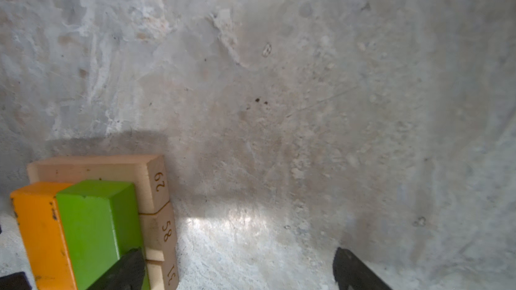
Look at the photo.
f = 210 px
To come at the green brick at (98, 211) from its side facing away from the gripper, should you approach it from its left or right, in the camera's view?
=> left
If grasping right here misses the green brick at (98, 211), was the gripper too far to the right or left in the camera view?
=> right
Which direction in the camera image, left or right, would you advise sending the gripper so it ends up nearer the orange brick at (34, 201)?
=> left
